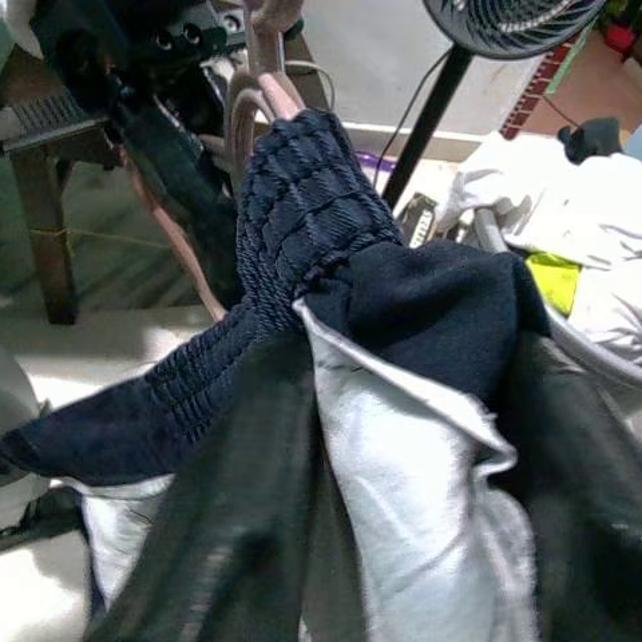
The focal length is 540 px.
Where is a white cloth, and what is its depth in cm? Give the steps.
Pixel: (416, 448)
Opposite edges: (340, 487), (512, 448)
Apparent span = √((512 - 340)² + (487 - 448)²) = 176 px
True span ≈ 2.2 cm
Distance = focal length · true span / apparent span = 540 · 2.2 / 176 = 6.8 cm
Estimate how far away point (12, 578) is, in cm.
74.9
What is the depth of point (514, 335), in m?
0.075
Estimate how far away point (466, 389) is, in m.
0.071
